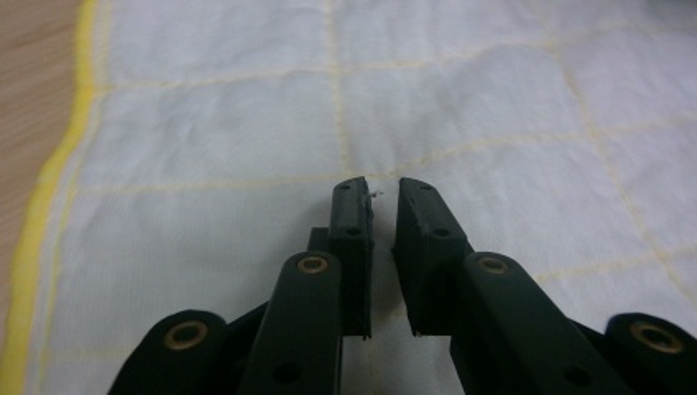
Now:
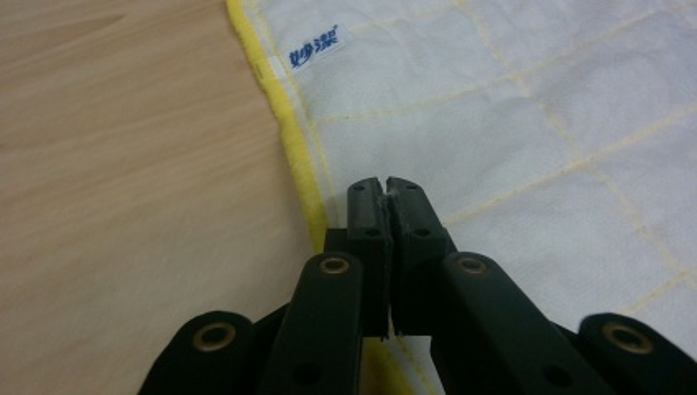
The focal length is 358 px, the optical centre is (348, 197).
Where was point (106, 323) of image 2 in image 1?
out of view
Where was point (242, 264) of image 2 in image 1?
[40, 231]
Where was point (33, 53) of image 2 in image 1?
out of view
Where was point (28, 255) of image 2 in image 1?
out of view
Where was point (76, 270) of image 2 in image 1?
out of view
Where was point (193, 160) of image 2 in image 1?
out of view
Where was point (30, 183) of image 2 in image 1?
out of view
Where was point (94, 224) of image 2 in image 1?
out of view
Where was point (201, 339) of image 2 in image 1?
on the gripper
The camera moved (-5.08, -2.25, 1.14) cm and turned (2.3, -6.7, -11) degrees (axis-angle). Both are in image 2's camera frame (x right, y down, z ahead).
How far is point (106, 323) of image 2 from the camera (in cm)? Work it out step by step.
In image 1: out of view, so can't triangulate
Depth by eye ≈ 10.1 cm
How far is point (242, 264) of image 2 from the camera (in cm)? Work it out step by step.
In image 1: (40, 231)
Lens distortion: small
With the camera's turn undone = (40, 231) rotated by (-2.3, 6.7, 11) degrees = (104, 191)
Disparity in x = 104 − 242 = -138 px
Pixels from centre = 104 − 348 = -244 px
Depth = (focal length × move right − pixels from centre × move ahead) ÷ disparity = (358 × (-5.08) − (-244) × 1.14) ÷ (-138) = (-1818.64 − (-278.16)) ÷ (-138) = -1540.48 ÷ (-138) = 11.2 cm
